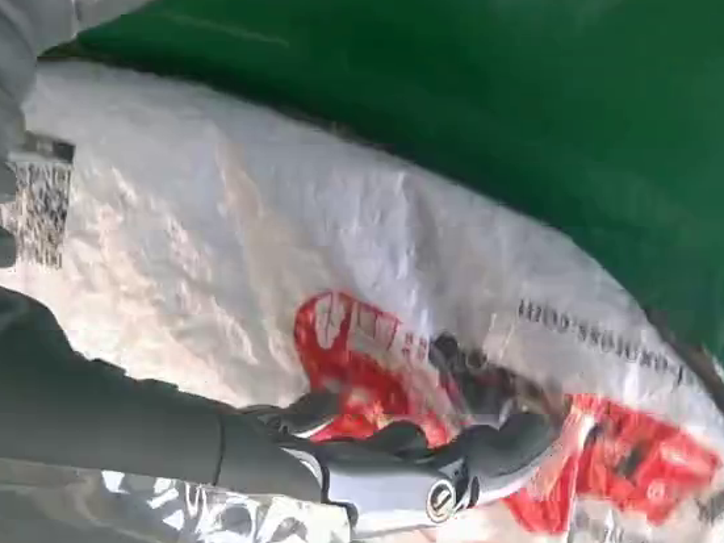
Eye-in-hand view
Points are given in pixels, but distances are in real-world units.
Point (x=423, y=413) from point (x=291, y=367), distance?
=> approximately 4 cm
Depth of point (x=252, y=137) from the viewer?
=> approximately 16 cm
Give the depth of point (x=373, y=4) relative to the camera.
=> approximately 15 cm
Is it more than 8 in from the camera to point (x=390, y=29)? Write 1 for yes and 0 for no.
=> 0
